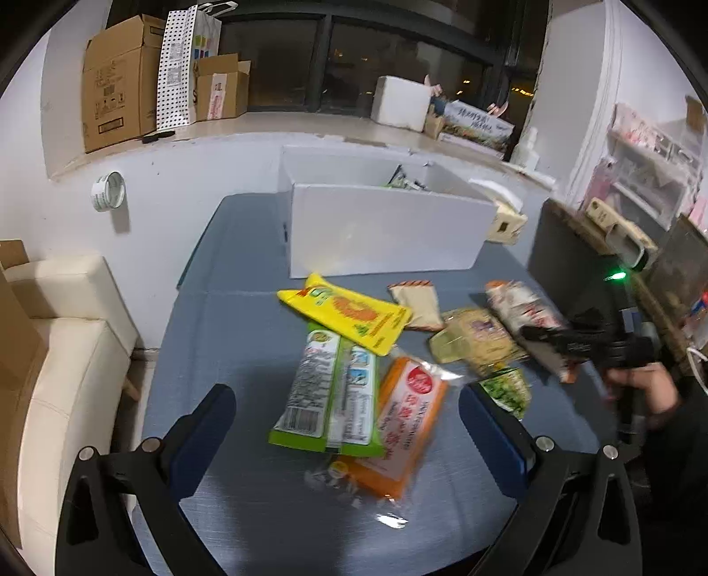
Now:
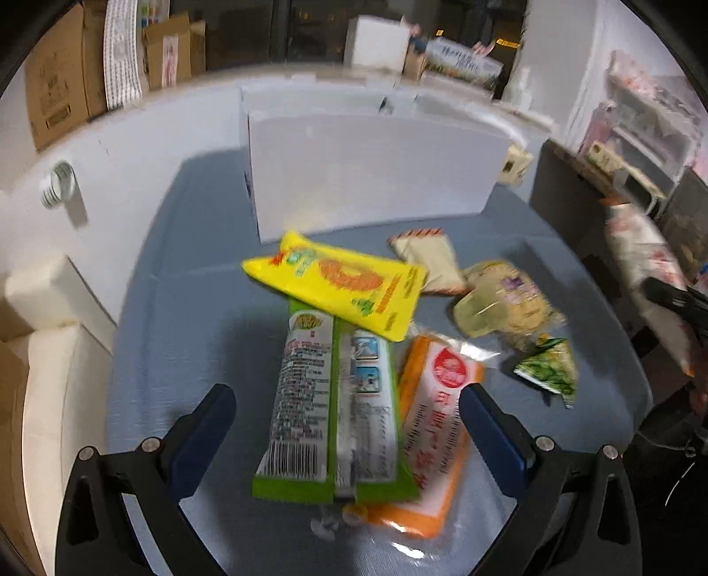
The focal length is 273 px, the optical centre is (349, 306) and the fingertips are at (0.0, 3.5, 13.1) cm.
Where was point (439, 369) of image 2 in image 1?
[411, 380]
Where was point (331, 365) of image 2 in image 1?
[334, 365]
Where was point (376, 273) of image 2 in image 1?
[374, 310]
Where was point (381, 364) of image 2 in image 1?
[369, 369]
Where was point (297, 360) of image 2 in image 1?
[311, 359]
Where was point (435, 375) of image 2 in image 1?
[408, 384]
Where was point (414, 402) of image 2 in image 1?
[390, 399]
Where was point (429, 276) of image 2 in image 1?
[413, 315]
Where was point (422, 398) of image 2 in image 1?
[396, 397]
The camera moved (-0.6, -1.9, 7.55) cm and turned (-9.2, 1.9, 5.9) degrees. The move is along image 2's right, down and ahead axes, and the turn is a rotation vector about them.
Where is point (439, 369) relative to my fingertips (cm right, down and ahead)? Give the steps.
In image 1: (411, 380)
Lens distortion: small
Corrected for the turn = (411, 380) rotated by (9.2, -1.9, -5.9) degrees = (405, 328)
Shift in y = 328 - 369 = -41 px
Pixels from centre = 328 - 306 = 22 px
Depth = (focal length · move down - pixels from centre · move ahead) / shift = (273 · (-1.9) - 22 · 7.55) / (-41) = (-518.7 - 166.1) / (-41) = -684.8 / (-41) = 16.7 cm
Right of the camera ≈ 5.8 cm
Down from the camera ≈ 4.1 cm
From the fingertips = (right, down, depth) - fingertips = (5.8, 4.1, 16.7) - (0.0, 3.5, 13.1) = (5.8, 0.6, 3.6) cm
Between the fingers? no
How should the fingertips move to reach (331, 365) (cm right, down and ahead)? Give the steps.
In image 1: (334, 365)
Lens distortion: small
Corrected for the turn = (334, 365) rotated by (9.2, -1.9, -5.9) degrees = (329, 322)
Shift in y = 322 - 365 = -43 px
Pixels from centre = 322 - 306 = 16 px
Depth = (focal length · move down - pixels from centre · move ahead) / shift = (273 · (-1.9) - 16 · 7.55) / (-43) = (-518.7 - 120.8) / (-43) = -639.5 / (-43) = 14.9 cm
Right of the camera = (x - centre x) · depth / focal length = (331 - 349) · 14.9 / 273 = -1.0 cm
Down from the camera = (y - centre y) · depth / focal length = (365 - 306) · 14.9 / 273 = 3.2 cm
From the fingertips = (right, down, depth) - fingertips = (-1.0, 3.2, 14.9) - (0.0, 3.5, 13.1) = (-1.0, -0.3, 1.8) cm
Between the fingers? no
